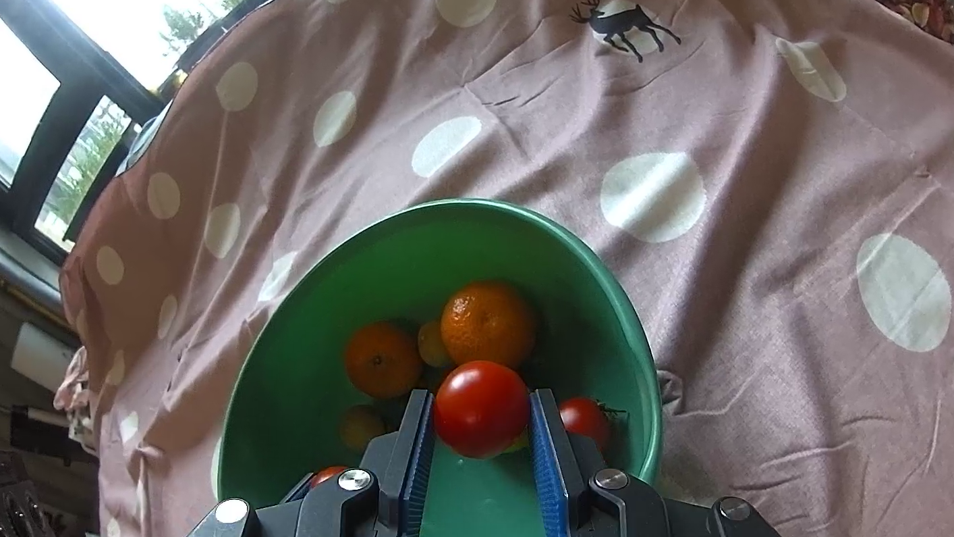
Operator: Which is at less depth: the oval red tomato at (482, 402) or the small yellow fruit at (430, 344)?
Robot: The oval red tomato.
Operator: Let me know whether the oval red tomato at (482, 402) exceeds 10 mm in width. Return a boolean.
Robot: True
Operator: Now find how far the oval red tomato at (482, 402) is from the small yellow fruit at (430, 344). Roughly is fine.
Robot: 4 in.
